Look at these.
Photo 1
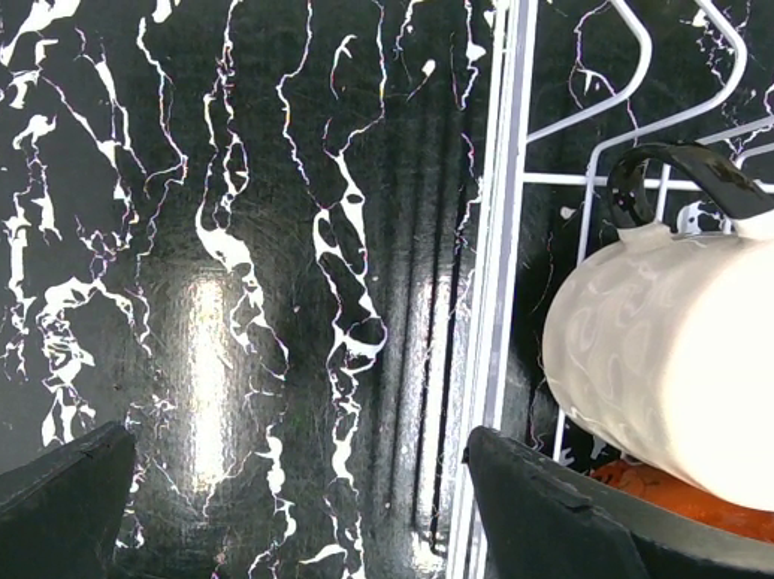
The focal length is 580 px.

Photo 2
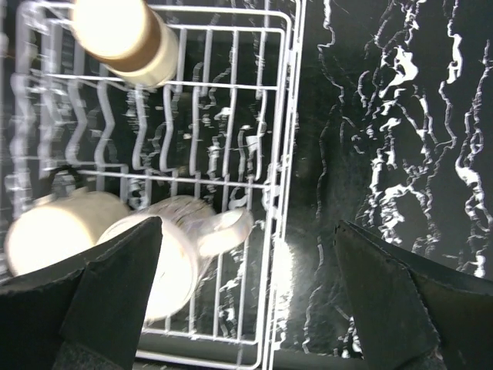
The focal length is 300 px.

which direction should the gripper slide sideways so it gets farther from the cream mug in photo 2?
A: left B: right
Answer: B
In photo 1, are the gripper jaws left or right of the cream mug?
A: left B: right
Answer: A
